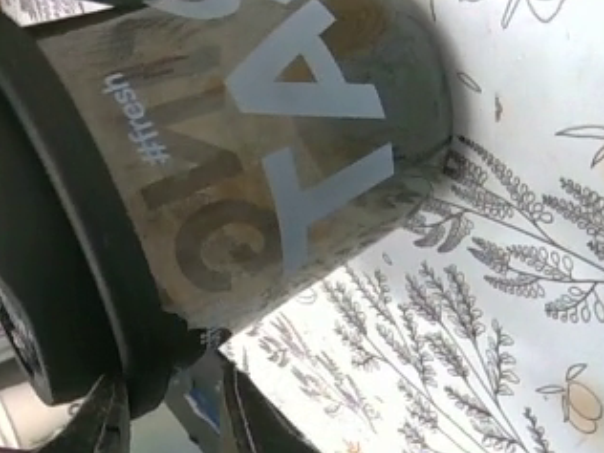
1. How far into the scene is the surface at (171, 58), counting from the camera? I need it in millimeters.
136mm
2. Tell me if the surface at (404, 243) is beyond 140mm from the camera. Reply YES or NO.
YES
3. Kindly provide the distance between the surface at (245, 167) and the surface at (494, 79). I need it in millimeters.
62mm
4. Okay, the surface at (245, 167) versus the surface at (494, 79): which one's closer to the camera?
the surface at (245, 167)
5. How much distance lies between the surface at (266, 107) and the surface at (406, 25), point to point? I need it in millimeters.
46mm
